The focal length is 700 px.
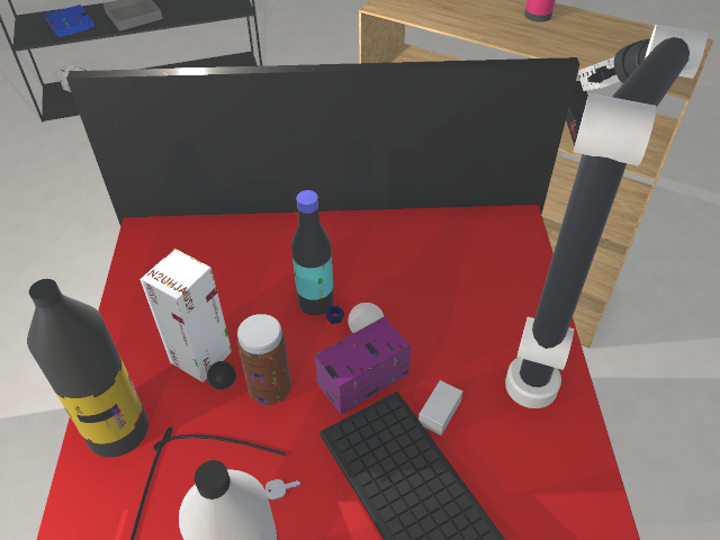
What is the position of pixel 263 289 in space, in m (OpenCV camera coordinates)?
(-0.162, 0.033, 1.182)

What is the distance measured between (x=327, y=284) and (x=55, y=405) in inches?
39.42

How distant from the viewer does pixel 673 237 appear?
211.2 centimetres

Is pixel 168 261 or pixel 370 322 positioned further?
pixel 370 322

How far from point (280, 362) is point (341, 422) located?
12.4cm

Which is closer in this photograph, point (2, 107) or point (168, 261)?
point (168, 261)

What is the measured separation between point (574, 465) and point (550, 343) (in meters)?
0.180

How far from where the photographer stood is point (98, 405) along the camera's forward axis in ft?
2.903

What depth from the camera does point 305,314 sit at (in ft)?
3.759

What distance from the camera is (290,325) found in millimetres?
1131

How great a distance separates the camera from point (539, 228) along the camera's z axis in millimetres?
1273

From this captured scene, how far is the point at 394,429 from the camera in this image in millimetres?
986

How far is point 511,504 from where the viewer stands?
0.930 meters

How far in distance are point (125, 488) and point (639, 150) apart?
2.508ft

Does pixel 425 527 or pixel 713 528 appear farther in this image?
pixel 713 528

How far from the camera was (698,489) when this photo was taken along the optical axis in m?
1.583

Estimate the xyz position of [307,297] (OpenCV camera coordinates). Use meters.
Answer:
(-0.083, 0.044, 1.112)
